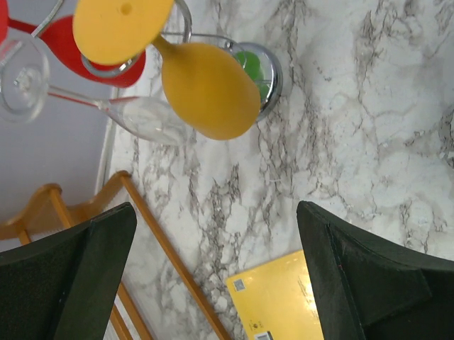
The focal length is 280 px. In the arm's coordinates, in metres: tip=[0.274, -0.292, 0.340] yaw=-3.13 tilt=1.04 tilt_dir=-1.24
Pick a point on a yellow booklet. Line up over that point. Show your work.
Yellow booklet: at (272, 294)
Going straight down, the gripper lands at: (319, 201)
Error right in the picture ≈ -0.078 m
Error up in the picture ≈ -0.151 m
Picture right, in the arm's axes = (cos(yaw), sin(yaw)) = (cos(-3.13), sin(-3.13)) = (-1.000, -0.012)
Picture up, in the arm's axes = (-sin(yaw), cos(yaw)) = (0.012, -1.000)
Move = error right * picture right + error up * picture up = -0.078 * (-1.000, -0.012) + (-0.151) * (0.012, -1.000) = (0.076, 0.152) m
New position = tip + move = (0.274, -0.292) + (0.076, 0.152) = (0.350, -0.140) m
Distance to move = sqrt(0.076^2 + 0.152^2) = 0.170 m
Lined up before the move (within 0.02 m)? 0.170 >= 0.02, so no
